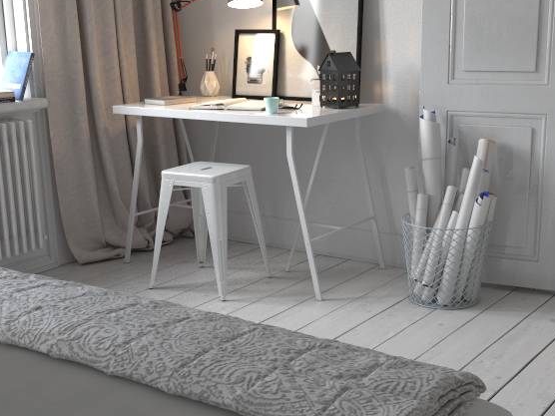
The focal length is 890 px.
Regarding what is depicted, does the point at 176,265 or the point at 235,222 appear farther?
the point at 235,222

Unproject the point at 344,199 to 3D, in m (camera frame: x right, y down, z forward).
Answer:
(0.33, -0.04, 4.35)

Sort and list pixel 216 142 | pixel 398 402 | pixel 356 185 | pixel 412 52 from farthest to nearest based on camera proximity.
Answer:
pixel 216 142, pixel 356 185, pixel 412 52, pixel 398 402

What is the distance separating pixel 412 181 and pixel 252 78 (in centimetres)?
108

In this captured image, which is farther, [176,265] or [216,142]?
[216,142]

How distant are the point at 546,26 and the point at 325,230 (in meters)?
1.48

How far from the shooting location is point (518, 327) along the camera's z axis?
11.1 feet

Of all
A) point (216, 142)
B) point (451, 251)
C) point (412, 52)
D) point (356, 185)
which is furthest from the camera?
point (216, 142)

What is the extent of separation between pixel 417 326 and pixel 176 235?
1835 mm

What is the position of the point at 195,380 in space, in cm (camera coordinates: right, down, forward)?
(-14, 29, 149)

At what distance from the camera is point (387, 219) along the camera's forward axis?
13.9 ft

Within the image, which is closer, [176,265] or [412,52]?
[412,52]

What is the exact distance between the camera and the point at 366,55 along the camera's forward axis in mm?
4139

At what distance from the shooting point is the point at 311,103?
13.7 ft

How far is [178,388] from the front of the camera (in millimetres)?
1485

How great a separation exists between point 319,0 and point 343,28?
18cm

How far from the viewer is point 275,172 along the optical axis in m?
4.57

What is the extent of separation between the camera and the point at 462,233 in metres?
3.50

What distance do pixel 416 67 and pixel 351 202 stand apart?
73 cm

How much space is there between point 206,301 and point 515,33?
169cm

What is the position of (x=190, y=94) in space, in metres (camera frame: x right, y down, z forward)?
(-0.47, -0.61, 4.80)

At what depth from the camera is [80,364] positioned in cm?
164

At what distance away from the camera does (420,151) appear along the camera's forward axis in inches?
153
